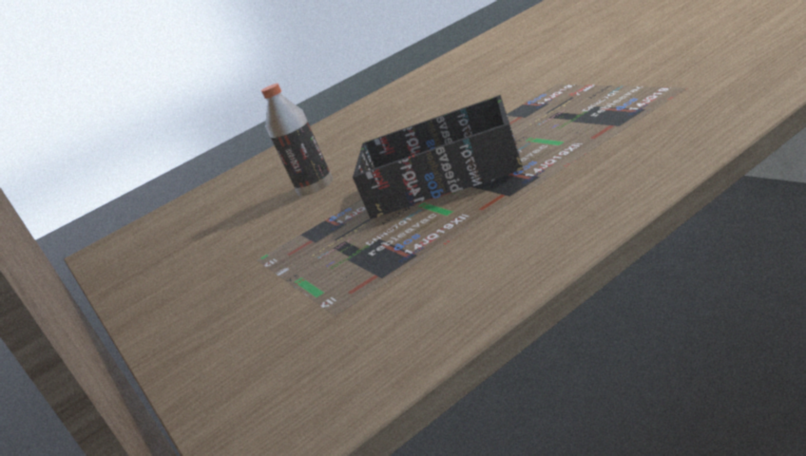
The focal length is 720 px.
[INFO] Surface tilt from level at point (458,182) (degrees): 90
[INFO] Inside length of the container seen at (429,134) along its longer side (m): 0.20
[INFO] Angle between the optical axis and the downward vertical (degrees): 67
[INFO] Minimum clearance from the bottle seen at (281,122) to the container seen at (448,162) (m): 0.11
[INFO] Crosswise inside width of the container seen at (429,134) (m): 0.13
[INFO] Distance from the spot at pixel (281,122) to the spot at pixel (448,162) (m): 0.32
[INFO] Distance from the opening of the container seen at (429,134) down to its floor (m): 0.06
